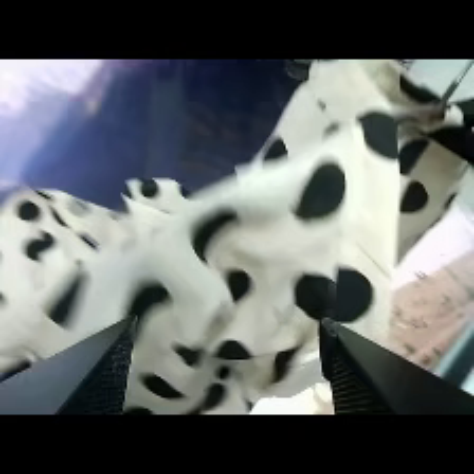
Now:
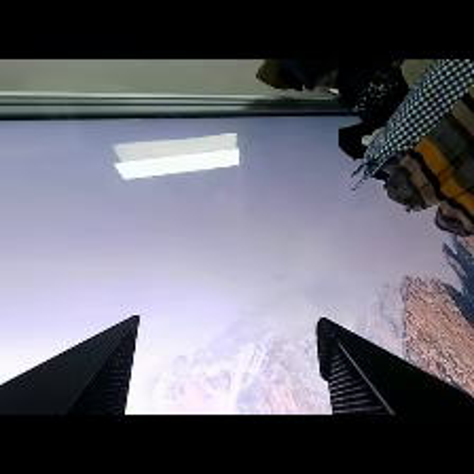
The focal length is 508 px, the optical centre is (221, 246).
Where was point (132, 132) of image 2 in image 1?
out of view
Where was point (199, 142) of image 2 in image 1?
out of view
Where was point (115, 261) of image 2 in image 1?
out of view
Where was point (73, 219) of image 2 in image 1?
out of view
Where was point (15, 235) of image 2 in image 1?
out of view
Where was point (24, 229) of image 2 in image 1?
out of view
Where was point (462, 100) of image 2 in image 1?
out of view
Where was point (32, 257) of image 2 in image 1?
out of view
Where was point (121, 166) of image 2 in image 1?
out of view
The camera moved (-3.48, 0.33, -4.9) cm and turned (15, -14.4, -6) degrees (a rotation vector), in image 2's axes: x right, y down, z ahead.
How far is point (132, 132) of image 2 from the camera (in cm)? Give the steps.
In image 1: out of view, so can't triangulate
Estimated depth: about 88.2 cm
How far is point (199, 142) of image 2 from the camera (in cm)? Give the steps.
In image 1: out of view, so can't triangulate
Estimated depth: about 92.2 cm
